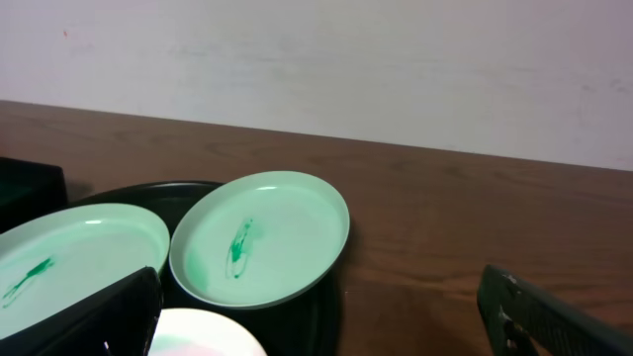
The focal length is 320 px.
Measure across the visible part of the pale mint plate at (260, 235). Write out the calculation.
Real size ≈ 18.2 cm
Edges: (172, 269), (347, 211)
Apparent size = √((347 - 172)² + (269 - 211)²) = 184 px
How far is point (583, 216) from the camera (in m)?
0.417
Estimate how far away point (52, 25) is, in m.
0.642
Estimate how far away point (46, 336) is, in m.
0.062
